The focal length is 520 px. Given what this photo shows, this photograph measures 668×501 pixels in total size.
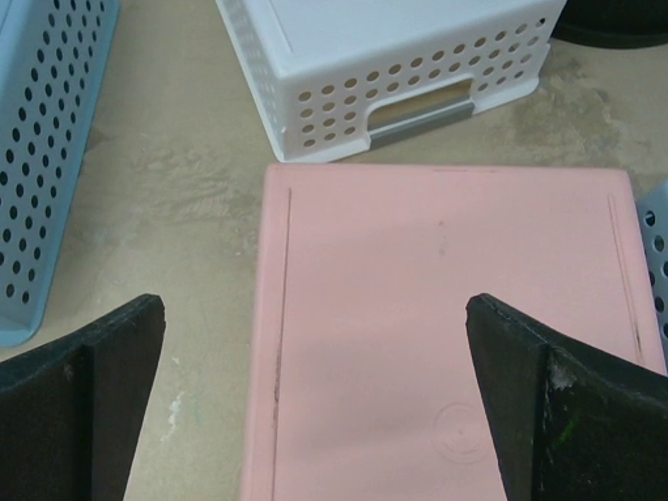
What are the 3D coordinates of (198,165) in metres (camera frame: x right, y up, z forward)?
(-0.097, 0.061, 0.364)

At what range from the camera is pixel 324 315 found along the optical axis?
0.790 ft

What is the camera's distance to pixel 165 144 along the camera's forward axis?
0.371 m

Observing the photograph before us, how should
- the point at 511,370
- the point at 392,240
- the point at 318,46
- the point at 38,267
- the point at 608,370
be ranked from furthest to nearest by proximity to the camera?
the point at 38,267 → the point at 318,46 → the point at 392,240 → the point at 511,370 → the point at 608,370

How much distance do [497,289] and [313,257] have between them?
8.9cm

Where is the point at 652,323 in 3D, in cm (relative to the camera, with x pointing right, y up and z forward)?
(14.9, -3.4, 24.1)

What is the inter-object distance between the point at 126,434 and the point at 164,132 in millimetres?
296

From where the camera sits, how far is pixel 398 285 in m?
0.246

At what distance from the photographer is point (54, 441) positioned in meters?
0.087

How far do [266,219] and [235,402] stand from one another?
12.1 centimetres

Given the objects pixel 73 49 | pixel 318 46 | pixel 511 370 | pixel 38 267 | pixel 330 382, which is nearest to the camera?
pixel 511 370

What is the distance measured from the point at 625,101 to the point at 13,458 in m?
0.430

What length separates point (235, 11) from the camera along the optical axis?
0.351m

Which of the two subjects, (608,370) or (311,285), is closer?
(608,370)

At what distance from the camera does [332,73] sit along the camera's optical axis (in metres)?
0.300

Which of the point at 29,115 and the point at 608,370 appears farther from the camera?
the point at 29,115

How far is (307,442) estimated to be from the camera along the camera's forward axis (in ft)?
0.726

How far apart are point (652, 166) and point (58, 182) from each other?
412 millimetres

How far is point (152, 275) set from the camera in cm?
33.5

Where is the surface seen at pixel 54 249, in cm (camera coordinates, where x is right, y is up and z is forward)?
(-18.8, 0.1, 33.7)

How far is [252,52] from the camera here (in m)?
0.340

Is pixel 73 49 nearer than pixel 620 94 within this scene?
Yes

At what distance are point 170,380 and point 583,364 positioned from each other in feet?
0.884
